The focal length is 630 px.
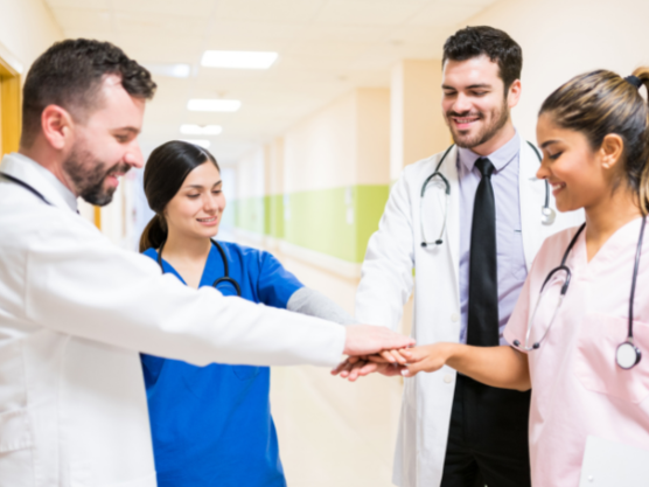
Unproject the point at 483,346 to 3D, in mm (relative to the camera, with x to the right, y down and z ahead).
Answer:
(421, 271, 1658)

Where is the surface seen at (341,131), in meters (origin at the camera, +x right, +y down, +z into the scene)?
(0.20, -1.34, 7.56)

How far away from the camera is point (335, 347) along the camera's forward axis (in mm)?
1222

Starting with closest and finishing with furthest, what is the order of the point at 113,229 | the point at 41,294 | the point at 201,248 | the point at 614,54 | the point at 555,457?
1. the point at 41,294
2. the point at 555,457
3. the point at 201,248
4. the point at 614,54
5. the point at 113,229

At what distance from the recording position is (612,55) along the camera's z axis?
292cm

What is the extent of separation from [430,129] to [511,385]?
4.15 meters

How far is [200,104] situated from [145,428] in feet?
24.4

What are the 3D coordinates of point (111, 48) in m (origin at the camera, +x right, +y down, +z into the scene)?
(-0.38, -0.35, 1.15)

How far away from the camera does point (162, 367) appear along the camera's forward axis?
4.73 feet

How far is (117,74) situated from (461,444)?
4.07 ft

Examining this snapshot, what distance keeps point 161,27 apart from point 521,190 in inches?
144

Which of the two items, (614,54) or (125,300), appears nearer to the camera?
(125,300)

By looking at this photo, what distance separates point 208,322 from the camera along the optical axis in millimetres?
1071

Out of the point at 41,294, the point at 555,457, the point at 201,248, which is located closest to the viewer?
the point at 41,294

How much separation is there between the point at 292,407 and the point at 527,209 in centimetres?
308

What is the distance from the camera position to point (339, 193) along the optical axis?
7687 millimetres

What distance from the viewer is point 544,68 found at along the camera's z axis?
3.51m

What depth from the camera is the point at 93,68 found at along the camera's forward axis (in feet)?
3.67

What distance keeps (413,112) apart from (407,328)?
188cm

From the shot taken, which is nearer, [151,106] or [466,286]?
[466,286]

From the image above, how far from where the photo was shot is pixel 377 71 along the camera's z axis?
6074 mm

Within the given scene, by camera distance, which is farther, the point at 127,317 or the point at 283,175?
the point at 283,175

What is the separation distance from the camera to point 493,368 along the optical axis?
1477 mm
